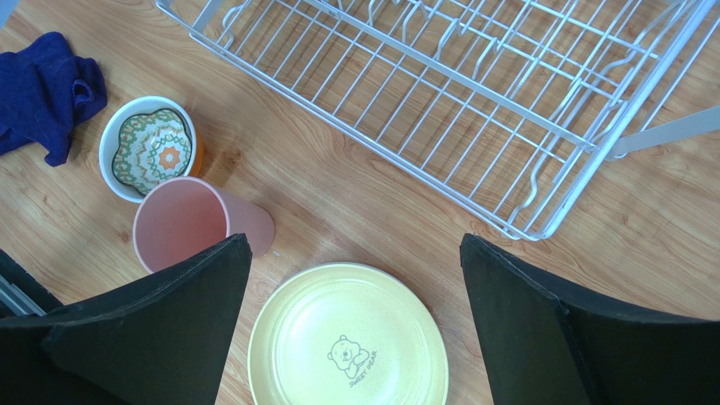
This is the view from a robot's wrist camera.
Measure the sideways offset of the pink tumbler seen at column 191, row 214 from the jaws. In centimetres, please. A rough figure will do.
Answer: left 16cm
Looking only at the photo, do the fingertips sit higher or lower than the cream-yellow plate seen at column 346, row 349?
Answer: higher
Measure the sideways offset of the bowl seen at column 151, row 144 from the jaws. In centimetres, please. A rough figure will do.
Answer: left 24cm
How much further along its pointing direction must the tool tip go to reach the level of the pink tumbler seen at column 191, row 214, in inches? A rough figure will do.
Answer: 5in
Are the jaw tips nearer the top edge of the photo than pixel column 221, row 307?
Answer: yes
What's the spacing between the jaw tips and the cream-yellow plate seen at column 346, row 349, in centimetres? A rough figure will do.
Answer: 26cm
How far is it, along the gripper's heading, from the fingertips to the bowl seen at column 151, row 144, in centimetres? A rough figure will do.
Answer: 24cm
